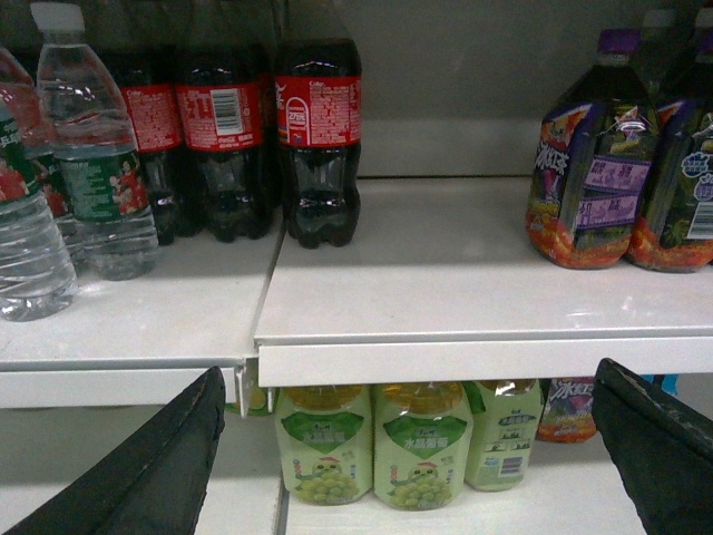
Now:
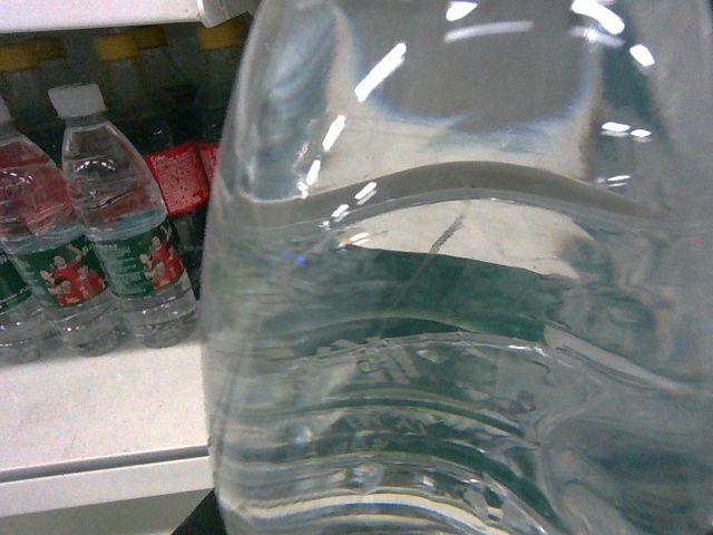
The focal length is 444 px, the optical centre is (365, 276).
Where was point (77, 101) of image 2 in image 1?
[58, 18]
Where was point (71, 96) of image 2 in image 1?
[53, 12]
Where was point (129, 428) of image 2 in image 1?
[70, 343]
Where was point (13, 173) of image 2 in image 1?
out of view
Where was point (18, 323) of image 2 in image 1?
out of view
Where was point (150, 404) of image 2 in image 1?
[96, 325]
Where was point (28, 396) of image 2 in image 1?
out of view
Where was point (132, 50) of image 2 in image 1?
out of view
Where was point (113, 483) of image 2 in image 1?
[42, 387]
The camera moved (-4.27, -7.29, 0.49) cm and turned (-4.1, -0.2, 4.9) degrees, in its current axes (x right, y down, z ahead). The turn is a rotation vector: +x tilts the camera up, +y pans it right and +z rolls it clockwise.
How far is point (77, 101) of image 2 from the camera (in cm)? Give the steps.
Same point in image 1: (58, 18)
Lens distortion: small
Without the rotation = (58, 18) rotated by (4.1, 0.2, -4.9) degrees = (24, 3)
Shift in y = 3 − 101 = -98 px
Pixels from centre = 3 − 276 = -273 px
Depth = (focal length × move down − pixels from centre × move ahead) ÷ shift = (444 × (-7.29) − (-273) × 0.49) ÷ (-98) = (-3236.76 − (-133.77)) ÷ (-98) = -3102.99 ÷ (-98) = 31.7 cm
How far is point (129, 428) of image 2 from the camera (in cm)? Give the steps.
Same point in image 1: (70, 343)
Lens distortion: small
Without the rotation = (70, 343) rotated by (4.1, 0.2, -4.9) degrees = (81, 335)
Shift in y = 335 − 428 = -93 px
Pixels from centre = 335 − 276 = 59 px
Depth = (focal length × move down − pixels from centre × move ahead) ÷ shift = (444 × (-7.29) − 59 × 0.49) ÷ (-93) = (-3236.76 − 28.91) ÷ (-93) = -3265.67 ÷ (-93) = 35.1 cm
